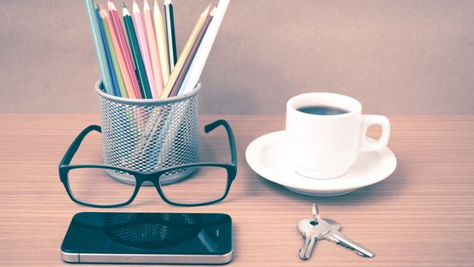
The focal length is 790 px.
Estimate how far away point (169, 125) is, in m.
0.67
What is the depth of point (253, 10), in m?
0.81
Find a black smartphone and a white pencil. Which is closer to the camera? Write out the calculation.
Black smartphone: pixel (149, 239), depth ≈ 60.0 cm
White pencil: pixel (207, 41), depth ≈ 66.8 cm
Compare the depths: 60.0 < 66.8
Answer: black smartphone
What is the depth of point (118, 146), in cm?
67.8
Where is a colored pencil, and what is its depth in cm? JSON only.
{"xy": [96, 37], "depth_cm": 66.6}
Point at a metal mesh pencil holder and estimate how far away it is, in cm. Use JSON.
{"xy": [149, 133], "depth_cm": 66.9}
